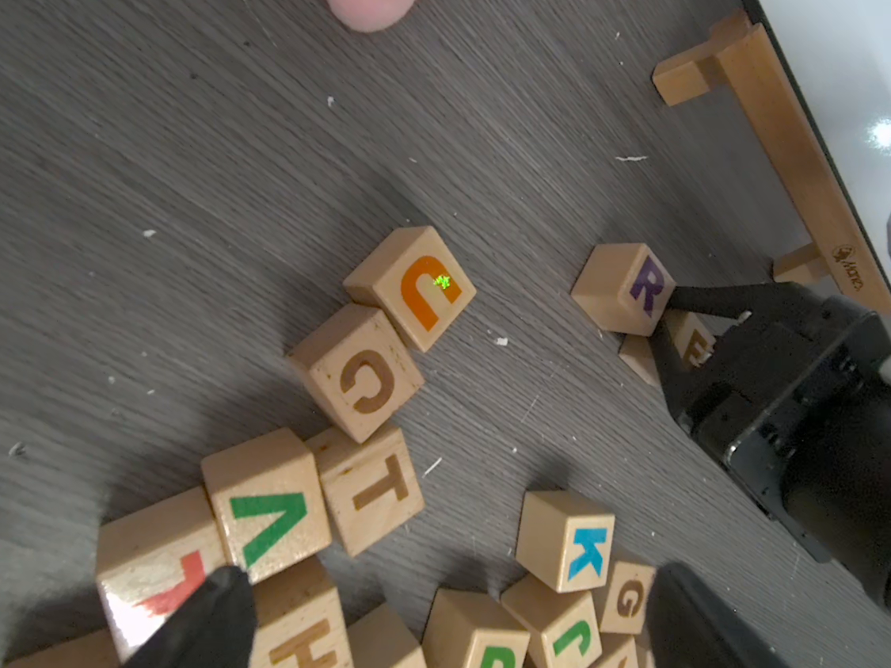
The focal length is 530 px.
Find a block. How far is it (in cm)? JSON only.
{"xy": [408, 279], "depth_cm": 17.3}
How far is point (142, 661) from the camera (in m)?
0.074
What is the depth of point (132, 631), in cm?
13.6
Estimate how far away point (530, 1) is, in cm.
23.3
